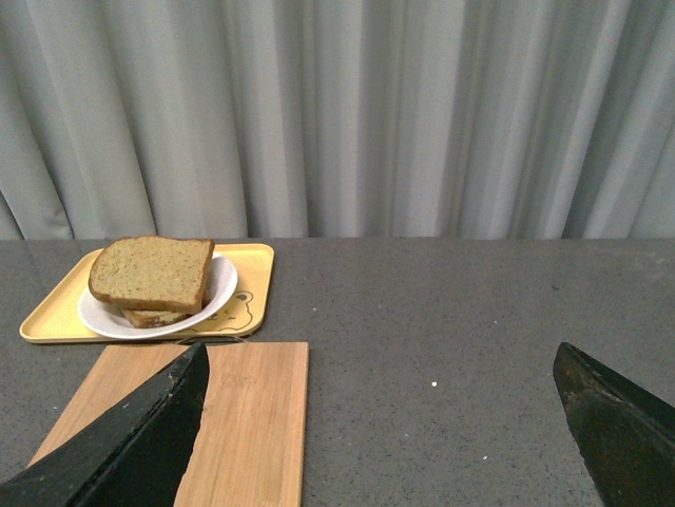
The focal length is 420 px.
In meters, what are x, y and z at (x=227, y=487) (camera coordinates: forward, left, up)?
(0.343, 0.091, -0.188)

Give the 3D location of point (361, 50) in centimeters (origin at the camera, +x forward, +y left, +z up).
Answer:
(61.1, -3.4, 30.5)

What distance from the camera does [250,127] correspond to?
67.4 cm

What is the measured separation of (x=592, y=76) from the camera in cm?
63.0

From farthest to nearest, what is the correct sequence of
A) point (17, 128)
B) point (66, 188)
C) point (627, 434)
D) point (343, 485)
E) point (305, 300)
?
point (66, 188) → point (17, 128) → point (305, 300) → point (343, 485) → point (627, 434)

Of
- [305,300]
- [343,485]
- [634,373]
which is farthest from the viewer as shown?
[305,300]

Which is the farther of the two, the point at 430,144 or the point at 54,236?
the point at 54,236

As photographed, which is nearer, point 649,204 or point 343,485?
point 343,485

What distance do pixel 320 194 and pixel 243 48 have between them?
0.26m

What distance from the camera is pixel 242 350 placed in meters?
0.49

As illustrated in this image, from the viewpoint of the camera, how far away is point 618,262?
0.68 m

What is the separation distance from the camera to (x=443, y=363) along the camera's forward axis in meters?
0.49

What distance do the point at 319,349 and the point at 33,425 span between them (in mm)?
301

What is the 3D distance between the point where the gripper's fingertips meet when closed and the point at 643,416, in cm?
5.4

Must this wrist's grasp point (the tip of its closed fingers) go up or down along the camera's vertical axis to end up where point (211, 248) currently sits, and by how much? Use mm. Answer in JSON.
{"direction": "up", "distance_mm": 36}

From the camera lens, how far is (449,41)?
607 mm

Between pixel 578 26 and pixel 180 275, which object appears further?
pixel 578 26

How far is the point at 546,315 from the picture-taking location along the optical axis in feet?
1.86

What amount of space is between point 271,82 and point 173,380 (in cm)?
61.7

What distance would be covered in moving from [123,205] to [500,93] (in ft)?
2.13

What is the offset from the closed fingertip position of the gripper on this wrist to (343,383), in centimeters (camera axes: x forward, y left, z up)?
(36.1, 0.2, -11.5)

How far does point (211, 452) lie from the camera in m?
0.37

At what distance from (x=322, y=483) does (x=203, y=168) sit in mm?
508

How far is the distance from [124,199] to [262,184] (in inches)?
9.21

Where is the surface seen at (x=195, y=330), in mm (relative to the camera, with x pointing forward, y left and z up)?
(537, 182, -91)

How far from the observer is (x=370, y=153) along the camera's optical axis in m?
0.70

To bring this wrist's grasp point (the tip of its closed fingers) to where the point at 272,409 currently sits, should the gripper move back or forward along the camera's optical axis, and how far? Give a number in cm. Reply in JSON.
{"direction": "forward", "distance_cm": 30.7}
